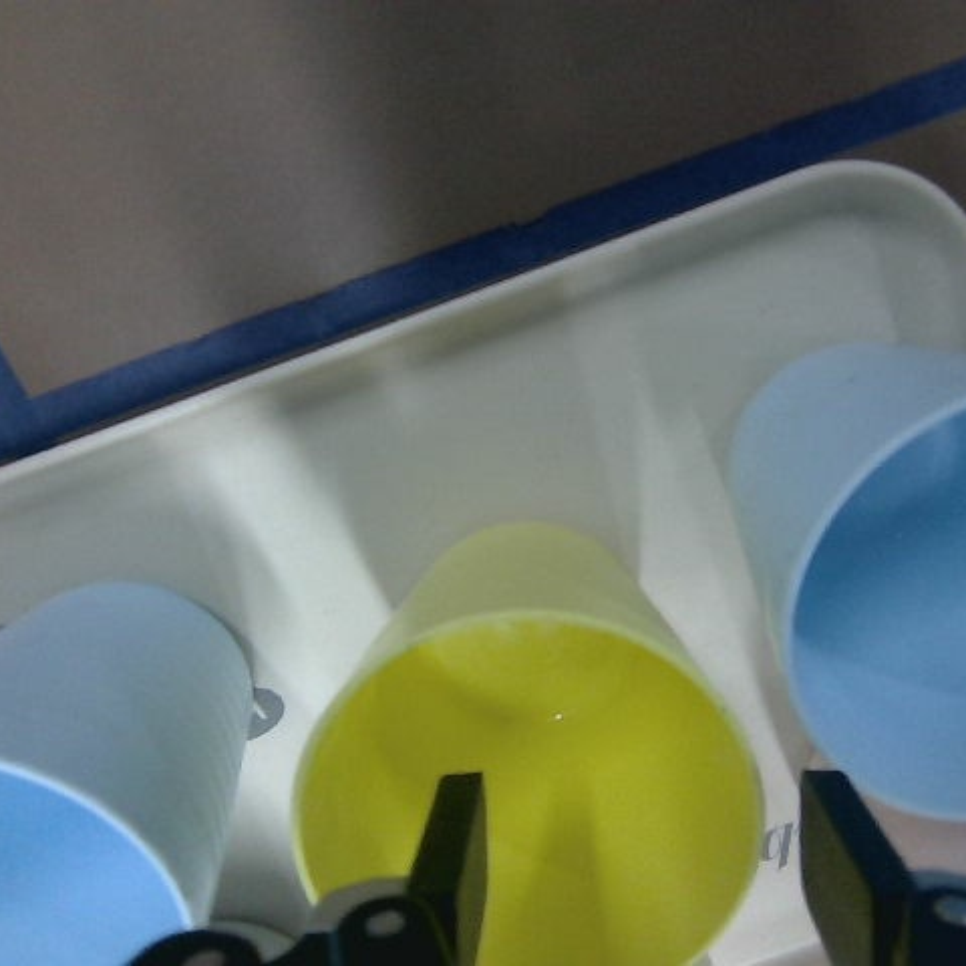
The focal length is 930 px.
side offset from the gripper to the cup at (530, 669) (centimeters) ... 2.2 to the left
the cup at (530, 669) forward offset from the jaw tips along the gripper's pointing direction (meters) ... 0.063
